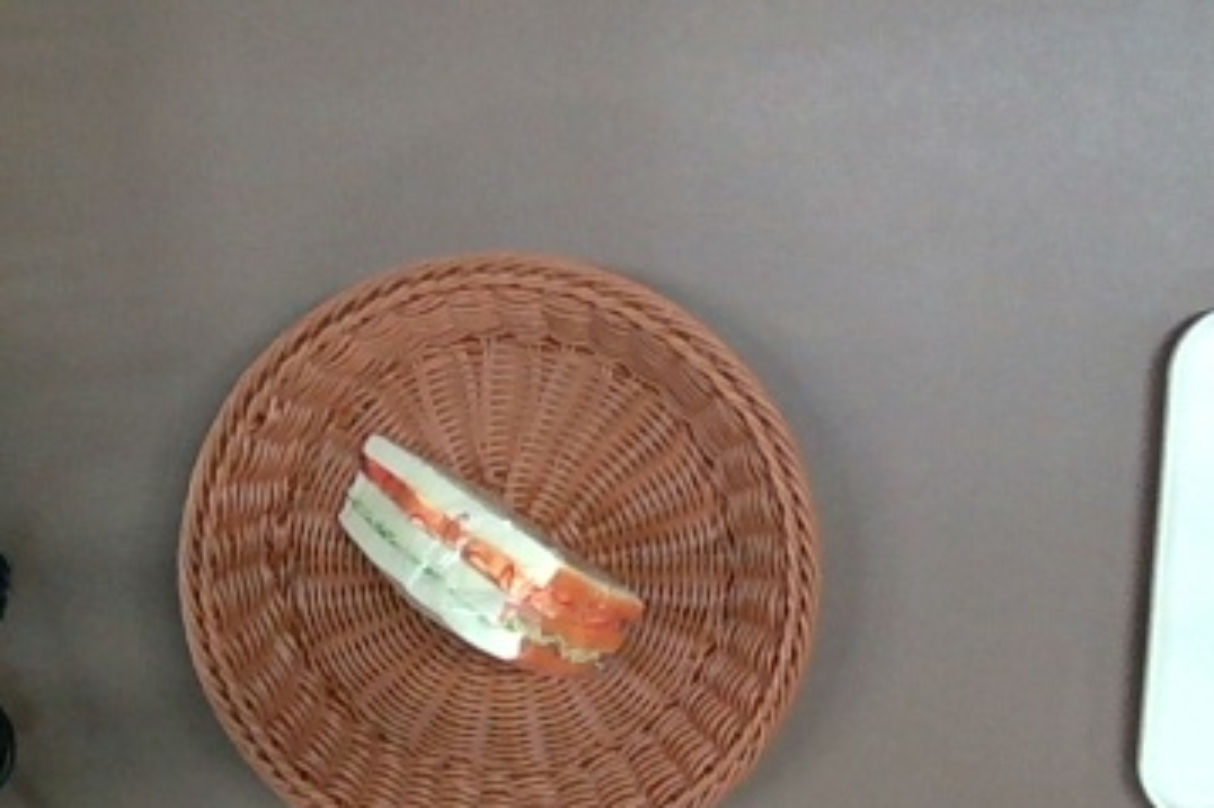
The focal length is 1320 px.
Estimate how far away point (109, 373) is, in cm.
64.2
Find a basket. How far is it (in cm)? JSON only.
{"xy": [546, 380], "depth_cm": 62.9}
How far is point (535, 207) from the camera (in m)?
0.632
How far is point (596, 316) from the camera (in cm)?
59.9
